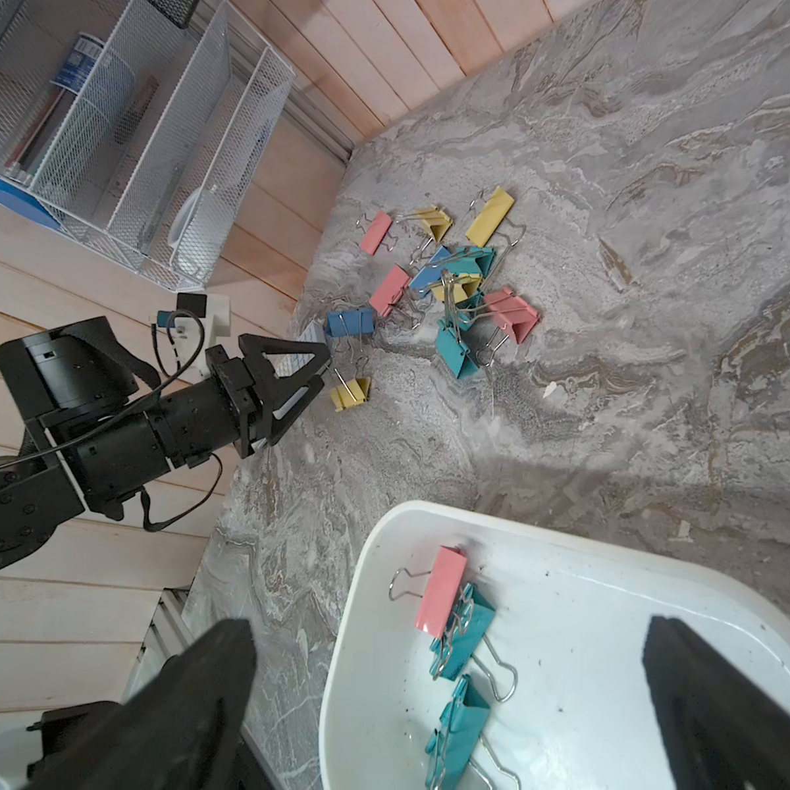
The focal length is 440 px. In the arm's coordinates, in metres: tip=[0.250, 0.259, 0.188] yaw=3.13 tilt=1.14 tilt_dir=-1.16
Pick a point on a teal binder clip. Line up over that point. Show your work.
Teal binder clip: pixel (453, 648)
Spot straight below the gripper: (704, 652)
Offset right in the image ~ -0.135 m
Offset up in the image ~ 0.001 m
Image right, in the arm's axes = (cos(yaw), sin(yaw)) = (cos(3.13), sin(3.13)) = (-1.000, 0.012)
Image up, in the arm's axes = (-sin(yaw), cos(yaw)) = (-0.012, -1.000)
Move = offset right * image right + offset up * image up = -0.135 * (-1.000, 0.012) + 0.001 * (-0.012, -1.000) = (0.135, -0.003) m
Target = tip + move = (0.250, 0.259) + (0.135, -0.003) = (0.385, 0.256) m
Distance to move = sqrt(0.135**2 + (-0.003)**2) = 0.135 m
Lined up before moving (within 0.02 m)? 0.135 >= 0.02, so no
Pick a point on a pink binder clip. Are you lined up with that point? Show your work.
Pink binder clip: pixel (448, 563)
Spot straight below the gripper: (704, 652)
Offset right in the image ~ -0.136 m
Offset up in the image ~ 0.047 m
Image right, in the arm's axes = (cos(yaw), sin(yaw)) = (cos(3.13), sin(3.13)) = (-1.000, 0.012)
Image up, in the arm's axes = (-sin(yaw), cos(yaw)) = (-0.012, -1.000)
Move = offset right * image right + offset up * image up = -0.136 * (-1.000, 0.012) + 0.047 * (-0.012, -1.000) = (0.135, -0.049) m
Target = tip + move = (0.250, 0.259) + (0.135, -0.049) = (0.385, 0.210) m
Distance to move = sqrt(0.135**2 + (-0.049)**2) = 0.144 m
Lined up (within 0.02 m)? 0.144 >= 0.02, so no
